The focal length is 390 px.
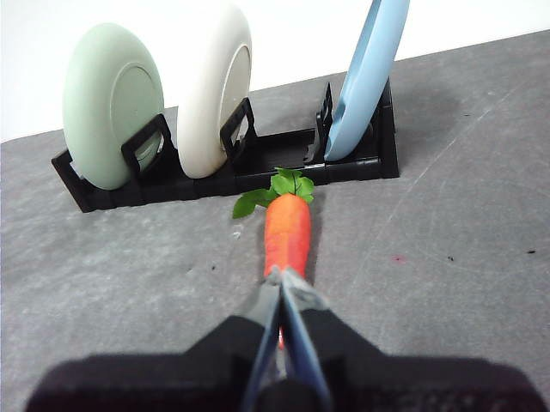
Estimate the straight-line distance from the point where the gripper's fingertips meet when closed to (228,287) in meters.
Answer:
0.196

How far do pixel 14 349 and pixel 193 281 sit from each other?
0.155 m

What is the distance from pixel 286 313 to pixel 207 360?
2.10 inches

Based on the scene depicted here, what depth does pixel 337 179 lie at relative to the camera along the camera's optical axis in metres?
0.414

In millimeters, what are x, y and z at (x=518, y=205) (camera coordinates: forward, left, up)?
(313, -190, -1)

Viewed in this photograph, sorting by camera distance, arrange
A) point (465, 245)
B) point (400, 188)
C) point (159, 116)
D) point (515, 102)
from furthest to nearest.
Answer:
point (159, 116) > point (515, 102) > point (400, 188) > point (465, 245)

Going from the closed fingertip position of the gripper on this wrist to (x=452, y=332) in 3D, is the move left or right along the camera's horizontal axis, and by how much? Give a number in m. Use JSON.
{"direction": "right", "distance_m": 0.103}

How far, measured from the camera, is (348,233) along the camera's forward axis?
13.33 inches

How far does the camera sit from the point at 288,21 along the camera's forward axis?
2.299ft

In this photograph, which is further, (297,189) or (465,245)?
(297,189)

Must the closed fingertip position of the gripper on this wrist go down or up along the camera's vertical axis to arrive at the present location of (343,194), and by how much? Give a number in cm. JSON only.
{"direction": "up", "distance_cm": 3.6}

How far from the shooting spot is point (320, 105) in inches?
17.75

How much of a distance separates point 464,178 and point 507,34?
44.5cm

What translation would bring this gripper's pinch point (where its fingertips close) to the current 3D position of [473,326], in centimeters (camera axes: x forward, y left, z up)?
(10.2, -11.6, -4.8)

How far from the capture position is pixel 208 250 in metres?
0.371

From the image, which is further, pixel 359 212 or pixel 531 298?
pixel 359 212

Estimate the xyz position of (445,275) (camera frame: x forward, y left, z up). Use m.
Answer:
(0.273, -0.115, -0.050)

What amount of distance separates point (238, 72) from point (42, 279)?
0.982ft

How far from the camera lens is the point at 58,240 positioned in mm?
462

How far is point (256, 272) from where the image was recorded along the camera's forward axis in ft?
1.076

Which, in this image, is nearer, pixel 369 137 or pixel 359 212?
pixel 359 212

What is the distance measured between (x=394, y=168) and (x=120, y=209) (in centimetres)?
33.5

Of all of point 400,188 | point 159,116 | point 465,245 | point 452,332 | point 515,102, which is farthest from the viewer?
point 159,116

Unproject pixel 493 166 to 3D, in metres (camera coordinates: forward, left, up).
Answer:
(0.365, -0.198, 0.036)

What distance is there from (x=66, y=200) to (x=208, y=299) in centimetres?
35.8

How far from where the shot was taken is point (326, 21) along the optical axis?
69.1cm

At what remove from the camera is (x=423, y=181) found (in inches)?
14.76
